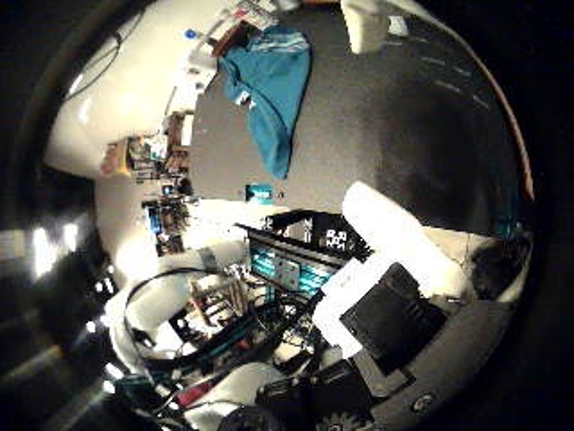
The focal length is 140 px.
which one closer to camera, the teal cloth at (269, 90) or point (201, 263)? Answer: teal cloth at (269, 90)
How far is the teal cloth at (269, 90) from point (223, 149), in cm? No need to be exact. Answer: 23
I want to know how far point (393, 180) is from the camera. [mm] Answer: 143
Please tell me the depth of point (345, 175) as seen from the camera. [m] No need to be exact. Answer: 0.18
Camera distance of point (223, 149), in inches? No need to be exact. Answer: 15
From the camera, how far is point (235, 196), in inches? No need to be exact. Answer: 14
